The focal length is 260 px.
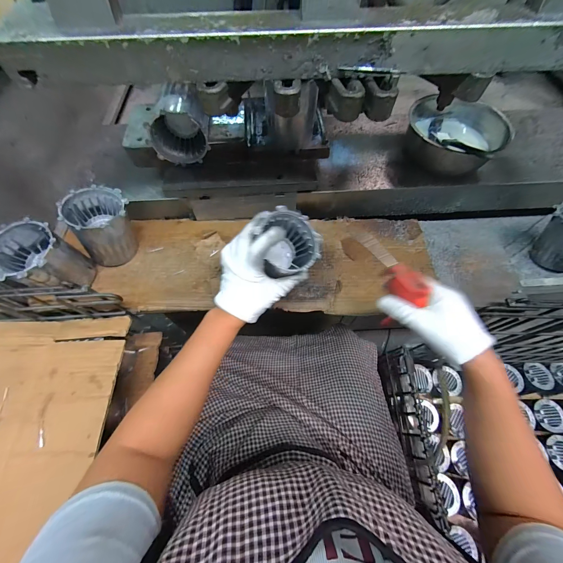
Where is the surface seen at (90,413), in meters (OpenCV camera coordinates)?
(-0.282, 0.195, 0.386)

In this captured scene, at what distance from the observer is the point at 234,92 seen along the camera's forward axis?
0.993 feet

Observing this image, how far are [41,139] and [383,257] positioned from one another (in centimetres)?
71.3

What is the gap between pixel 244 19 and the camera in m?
0.262

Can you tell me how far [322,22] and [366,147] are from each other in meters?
0.372

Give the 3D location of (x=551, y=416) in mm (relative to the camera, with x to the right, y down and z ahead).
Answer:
(814, 407, 788)

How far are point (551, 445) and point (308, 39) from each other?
1.152m

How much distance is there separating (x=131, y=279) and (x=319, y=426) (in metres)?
0.436

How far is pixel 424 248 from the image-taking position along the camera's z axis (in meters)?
0.518

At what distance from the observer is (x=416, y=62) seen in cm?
27.5

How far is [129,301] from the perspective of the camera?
46.6 cm

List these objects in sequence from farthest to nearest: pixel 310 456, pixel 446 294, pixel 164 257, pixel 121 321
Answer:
pixel 164 257
pixel 121 321
pixel 310 456
pixel 446 294

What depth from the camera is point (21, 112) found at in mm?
498

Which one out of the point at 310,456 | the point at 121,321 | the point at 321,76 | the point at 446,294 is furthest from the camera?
the point at 121,321

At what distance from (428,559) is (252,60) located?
1.506ft

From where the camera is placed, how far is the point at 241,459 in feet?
1.285

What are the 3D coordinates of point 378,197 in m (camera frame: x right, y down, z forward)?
(0.207, -0.180, 0.556)

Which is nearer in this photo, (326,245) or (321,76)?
(321,76)

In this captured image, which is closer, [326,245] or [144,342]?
[326,245]

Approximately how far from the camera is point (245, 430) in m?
0.446

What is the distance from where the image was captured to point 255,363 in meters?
0.637

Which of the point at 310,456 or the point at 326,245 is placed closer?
the point at 310,456

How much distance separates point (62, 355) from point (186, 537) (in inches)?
15.17
